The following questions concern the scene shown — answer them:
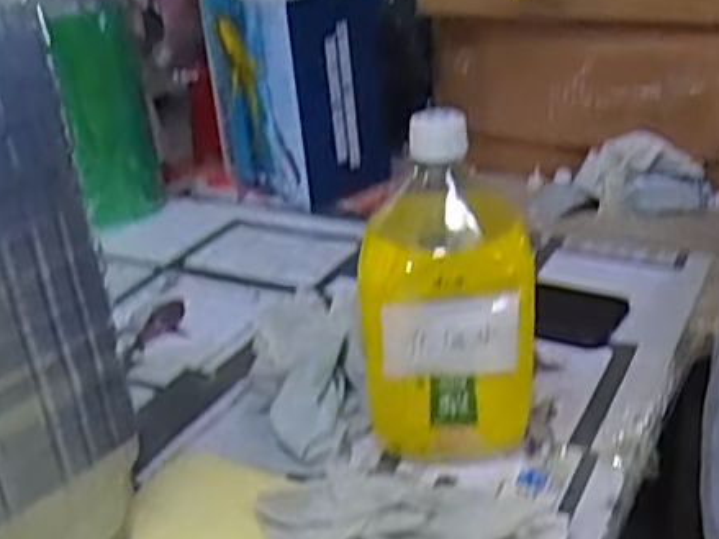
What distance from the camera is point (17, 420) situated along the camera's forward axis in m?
0.441

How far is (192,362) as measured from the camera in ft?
2.293

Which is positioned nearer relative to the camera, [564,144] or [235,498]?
[235,498]

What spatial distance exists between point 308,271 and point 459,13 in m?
0.301

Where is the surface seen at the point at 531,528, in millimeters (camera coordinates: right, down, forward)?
(89, 134, 483)

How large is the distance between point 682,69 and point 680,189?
0.114 m

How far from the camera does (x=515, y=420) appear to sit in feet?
1.776

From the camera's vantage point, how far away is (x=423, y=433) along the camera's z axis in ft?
1.786

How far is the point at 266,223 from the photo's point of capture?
91.9 centimetres

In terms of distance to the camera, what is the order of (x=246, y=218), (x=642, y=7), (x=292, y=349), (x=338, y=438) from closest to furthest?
(x=338, y=438) → (x=292, y=349) → (x=642, y=7) → (x=246, y=218)

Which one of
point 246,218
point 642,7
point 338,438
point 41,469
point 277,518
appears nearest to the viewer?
point 41,469

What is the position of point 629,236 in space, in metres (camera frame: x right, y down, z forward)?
(0.248, -0.030, 0.852)

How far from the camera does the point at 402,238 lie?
56.9cm

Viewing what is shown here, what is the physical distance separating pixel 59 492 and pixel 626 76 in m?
0.651

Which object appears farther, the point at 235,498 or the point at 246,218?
the point at 246,218

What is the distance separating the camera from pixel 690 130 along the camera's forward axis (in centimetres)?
90.9

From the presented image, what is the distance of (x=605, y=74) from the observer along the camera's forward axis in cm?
90.5

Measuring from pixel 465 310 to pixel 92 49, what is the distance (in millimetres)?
525

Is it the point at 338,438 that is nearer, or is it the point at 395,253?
the point at 395,253

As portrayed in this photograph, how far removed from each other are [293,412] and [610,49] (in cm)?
49.8

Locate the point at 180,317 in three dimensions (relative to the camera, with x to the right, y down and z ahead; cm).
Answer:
(-14.0, 3.8, 76.5)

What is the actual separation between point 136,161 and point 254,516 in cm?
51.6

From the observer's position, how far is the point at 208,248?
0.874 m
